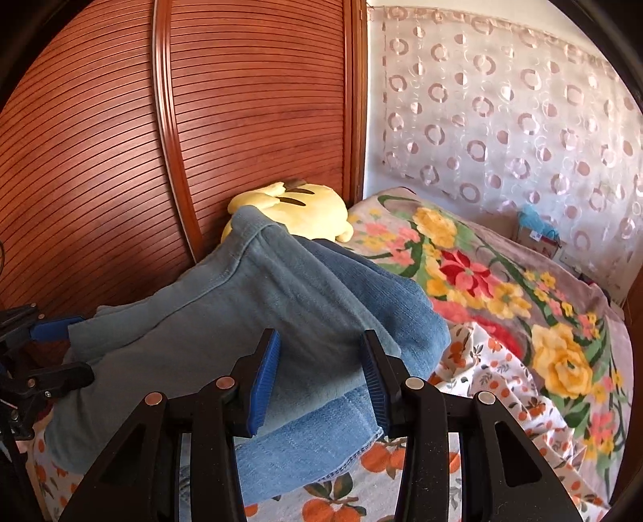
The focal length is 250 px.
Can you tell how far the surface at (376,182) is from the camera?
A. 191.4 cm B. 61.4 cm C. 34.8 cm D. 108.4 cm
Answer: A.
Compute the norm of the vector from the surface at (318,89) to the surface at (342,91).
A. 24.8 cm B. 47.4 cm C. 13.0 cm D. 6.8 cm
Answer: C.
Measure the straight-line distance from the surface at (107,293) to the surface at (228,367).
A. 17.5 cm B. 65.2 cm C. 33.7 cm
Answer: B.
What's the 3D distance the surface at (160,222) to the surface at (376,182)?
A. 251.1 cm B. 363.3 cm C. 173.5 cm
Answer: C.
How far does the camera sit from the surface at (228,367)?
A. 2.6 cm B. 24.7 cm C. 11.7 cm D. 5.6 cm
Answer: C.
Judging by depth only, is the surface at (107,293) nearer to the viewer than the surface at (318,89)?
A. Yes B. No
Answer: A.
What's nearer the camera in this picture, the surface at (160,222) or the surface at (396,372)?
A. the surface at (160,222) B. the surface at (396,372)
Answer: B.
How far from the camera would you say the surface at (342,91) is?
A. 75.1 cm B. 160.5 cm
Answer: A.
